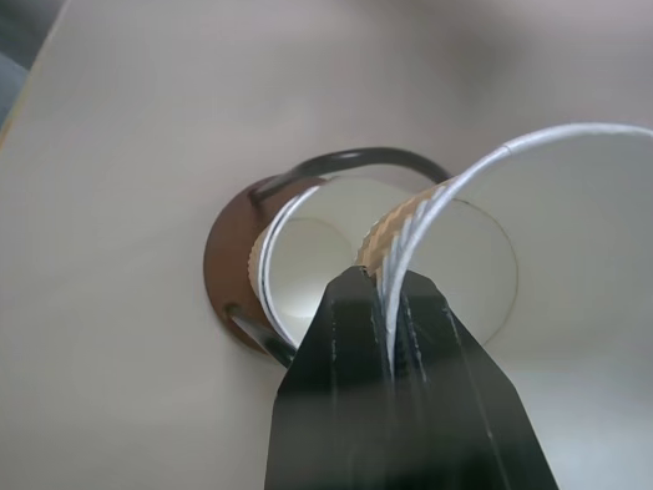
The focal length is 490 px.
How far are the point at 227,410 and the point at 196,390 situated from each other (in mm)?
21

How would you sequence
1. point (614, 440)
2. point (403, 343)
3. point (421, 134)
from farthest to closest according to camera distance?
point (421, 134), point (614, 440), point (403, 343)

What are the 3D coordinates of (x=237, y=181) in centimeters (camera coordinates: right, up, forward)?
(-5.1, 3.6, 28.2)

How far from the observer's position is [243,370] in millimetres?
280

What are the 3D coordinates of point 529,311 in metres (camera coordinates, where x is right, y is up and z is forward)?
(0.056, -0.018, 0.137)

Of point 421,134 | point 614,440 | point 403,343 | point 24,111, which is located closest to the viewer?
point 403,343

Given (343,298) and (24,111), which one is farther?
(24,111)

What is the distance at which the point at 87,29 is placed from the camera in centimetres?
26.3

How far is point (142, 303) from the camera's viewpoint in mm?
266

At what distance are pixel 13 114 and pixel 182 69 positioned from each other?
0.09m

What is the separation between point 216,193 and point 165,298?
0.211 ft

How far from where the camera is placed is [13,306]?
249mm

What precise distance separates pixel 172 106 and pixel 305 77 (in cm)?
8.1

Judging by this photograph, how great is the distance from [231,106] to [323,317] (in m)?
0.24

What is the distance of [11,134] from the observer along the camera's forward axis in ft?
0.82

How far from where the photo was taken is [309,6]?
0.986 feet

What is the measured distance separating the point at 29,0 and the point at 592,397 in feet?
1.71

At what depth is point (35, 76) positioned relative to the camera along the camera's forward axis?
0.26 m

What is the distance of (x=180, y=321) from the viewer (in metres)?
0.27

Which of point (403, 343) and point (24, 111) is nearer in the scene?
point (403, 343)

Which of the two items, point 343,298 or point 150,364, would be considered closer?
point 343,298

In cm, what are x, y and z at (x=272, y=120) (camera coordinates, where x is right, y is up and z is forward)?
(-3.2, 7.3, 29.0)

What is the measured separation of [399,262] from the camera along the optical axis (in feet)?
0.25
